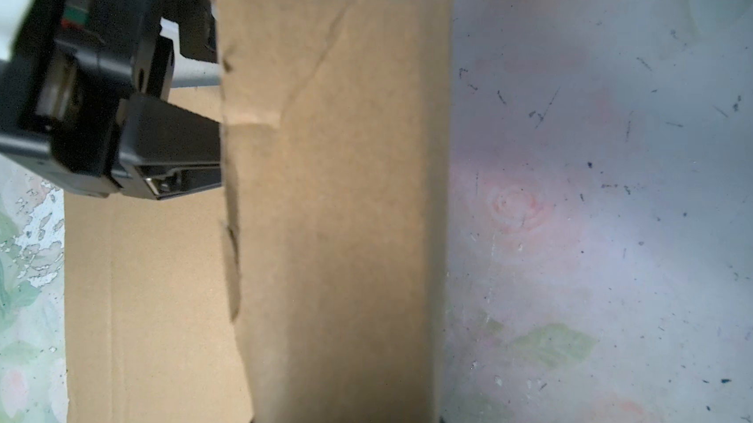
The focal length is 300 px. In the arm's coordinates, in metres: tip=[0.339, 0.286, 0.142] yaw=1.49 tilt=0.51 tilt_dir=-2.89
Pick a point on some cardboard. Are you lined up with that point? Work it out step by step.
Cardboard: at (335, 47)
Going straight down, the gripper lands at: (371, 282)
Gap right in the picture ≈ 0.006 m (measured parallel to the ground, though from here the point appears left of the landing spot)
Gap up in the picture ≈ 0.076 m
Picture right, in the arm's axes = (cos(yaw), sin(yaw)) = (cos(1.49), sin(1.49)) = (0.081, 0.997)
Picture up, in the arm's axes = (-sin(yaw), cos(yaw)) = (-0.997, 0.081)
Move = gap right × picture right + gap up × picture up = 0.006 × (0.081, 0.997) + 0.076 × (-0.997, 0.081) = (-0.075, 0.012) m
Goal = tip + move = (0.339, 0.286) + (-0.075, 0.012) = (0.264, 0.298) m
Length of the move = √((-0.075)² + 0.012²) = 0.076 m
Lined up (within 0.02 m)? 0.076 ≥ 0.02, so no
